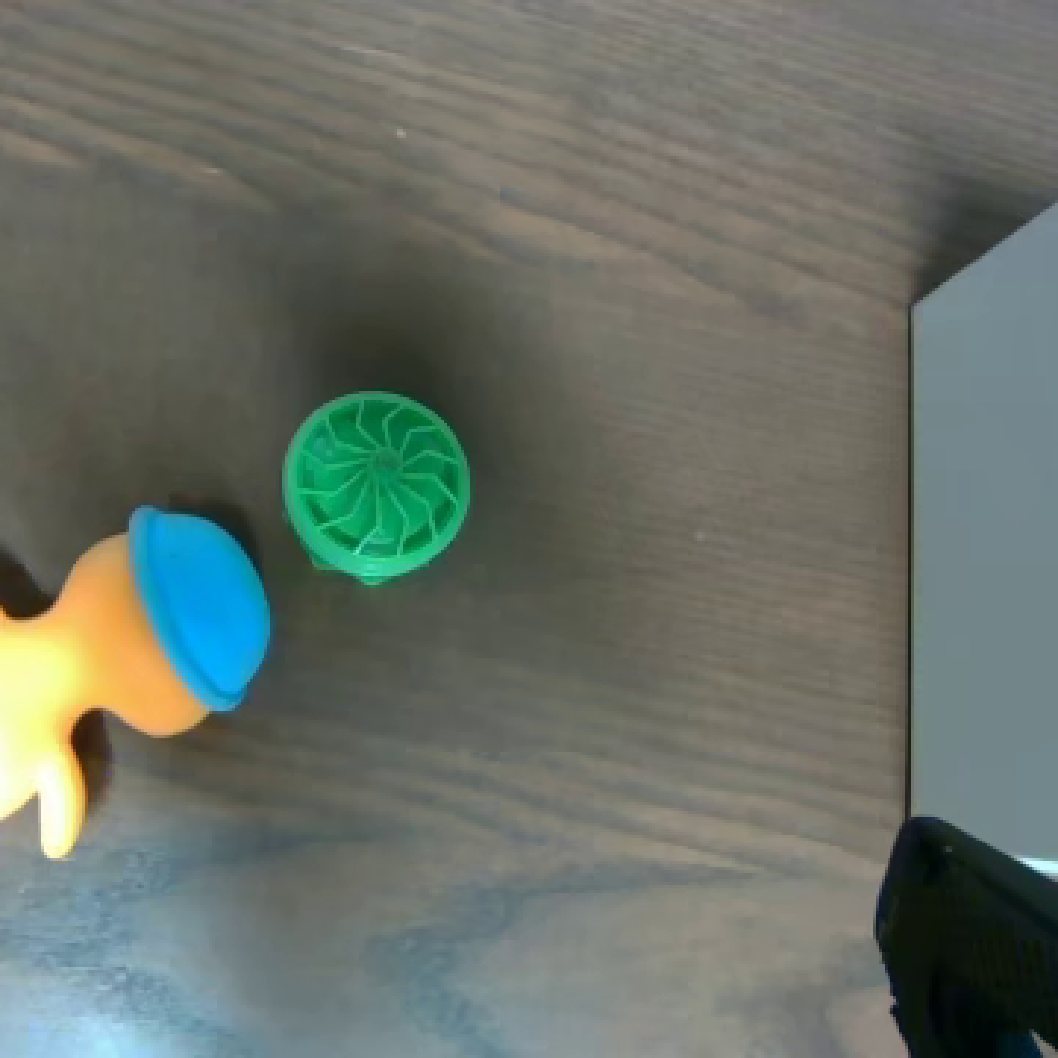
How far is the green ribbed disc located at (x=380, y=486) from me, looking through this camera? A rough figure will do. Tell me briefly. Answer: I'd say 26 cm.
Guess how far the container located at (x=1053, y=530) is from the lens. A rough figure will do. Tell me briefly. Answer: I'd estimate 25 cm.
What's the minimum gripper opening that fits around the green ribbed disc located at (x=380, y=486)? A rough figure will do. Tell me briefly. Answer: That'd be about 5 cm.
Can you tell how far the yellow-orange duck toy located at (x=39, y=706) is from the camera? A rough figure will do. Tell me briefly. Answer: The camera is 22 cm from the yellow-orange duck toy located at (x=39, y=706).
